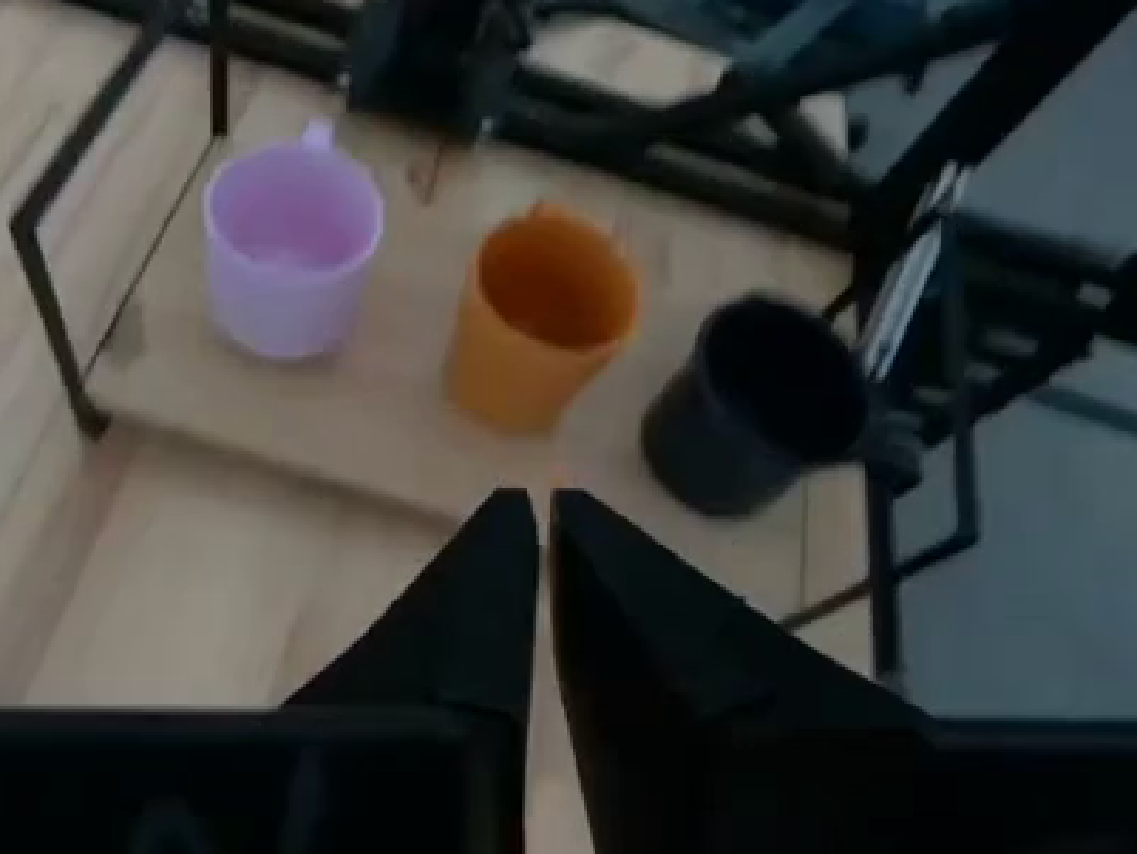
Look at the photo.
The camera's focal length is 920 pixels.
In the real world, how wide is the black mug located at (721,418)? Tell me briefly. 126 mm
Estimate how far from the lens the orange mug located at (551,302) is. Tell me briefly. Around 519 mm.
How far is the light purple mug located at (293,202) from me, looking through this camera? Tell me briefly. Roughly 498 mm.
